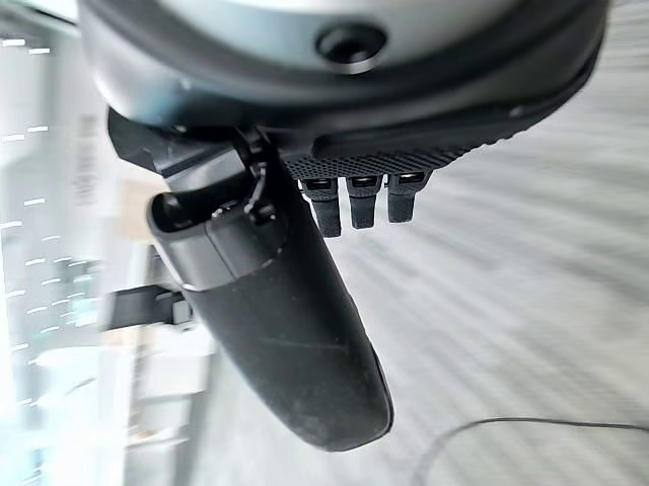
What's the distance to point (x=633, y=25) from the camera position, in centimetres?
56.5

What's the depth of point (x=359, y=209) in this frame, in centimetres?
17.3

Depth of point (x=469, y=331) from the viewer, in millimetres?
765

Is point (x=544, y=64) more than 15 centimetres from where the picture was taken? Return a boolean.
false

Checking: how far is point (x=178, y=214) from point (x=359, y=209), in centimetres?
11.9

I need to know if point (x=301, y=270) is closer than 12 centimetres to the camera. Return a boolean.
true

